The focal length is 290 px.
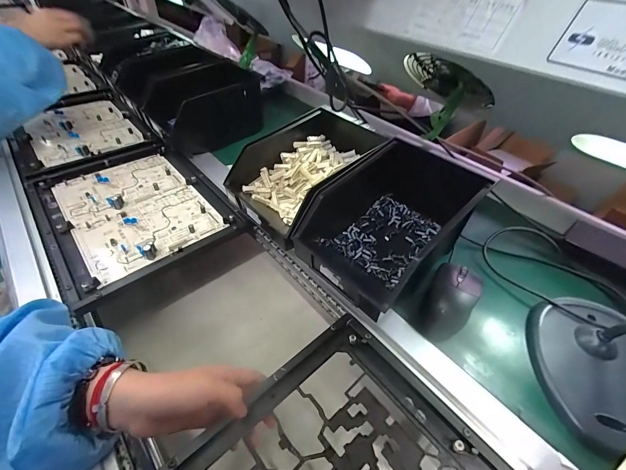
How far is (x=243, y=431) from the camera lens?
0.29m

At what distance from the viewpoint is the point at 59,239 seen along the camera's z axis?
44.3cm

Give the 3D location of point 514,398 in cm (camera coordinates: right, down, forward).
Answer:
(21.9, 17.8, 31.5)

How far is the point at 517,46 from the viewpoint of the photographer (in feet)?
0.81

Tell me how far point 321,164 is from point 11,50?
639 mm

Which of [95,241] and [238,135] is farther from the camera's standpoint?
[238,135]

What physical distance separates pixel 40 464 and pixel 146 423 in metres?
0.07

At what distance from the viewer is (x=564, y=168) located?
4.918 feet

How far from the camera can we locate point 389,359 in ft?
1.10

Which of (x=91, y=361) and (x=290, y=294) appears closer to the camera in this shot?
(x=91, y=361)

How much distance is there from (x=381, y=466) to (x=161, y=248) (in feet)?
1.30

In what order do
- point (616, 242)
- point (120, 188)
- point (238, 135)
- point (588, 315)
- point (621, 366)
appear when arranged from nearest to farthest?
point (621, 366), point (588, 315), point (616, 242), point (120, 188), point (238, 135)

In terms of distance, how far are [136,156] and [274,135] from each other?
13.86 inches

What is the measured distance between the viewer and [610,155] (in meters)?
0.30

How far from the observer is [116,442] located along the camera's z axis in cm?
26.7

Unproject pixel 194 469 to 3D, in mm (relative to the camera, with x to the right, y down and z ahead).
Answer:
(-107, 212, 262)

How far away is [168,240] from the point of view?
0.46 m

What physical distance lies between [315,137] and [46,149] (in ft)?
1.93

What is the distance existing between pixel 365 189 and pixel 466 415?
12.14 inches

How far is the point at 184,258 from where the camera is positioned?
16.71 inches

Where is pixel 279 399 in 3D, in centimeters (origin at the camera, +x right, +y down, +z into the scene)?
(-3.6, 17.5, 30.8)

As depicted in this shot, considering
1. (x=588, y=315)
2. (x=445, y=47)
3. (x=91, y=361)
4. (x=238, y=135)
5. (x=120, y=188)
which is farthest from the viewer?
(x=238, y=135)

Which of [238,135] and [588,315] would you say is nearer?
[588,315]
